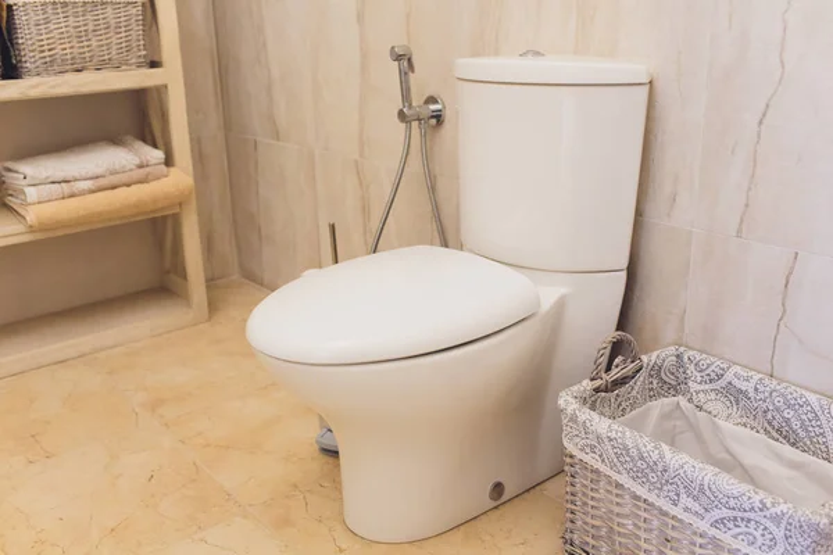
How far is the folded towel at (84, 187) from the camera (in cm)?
181.0
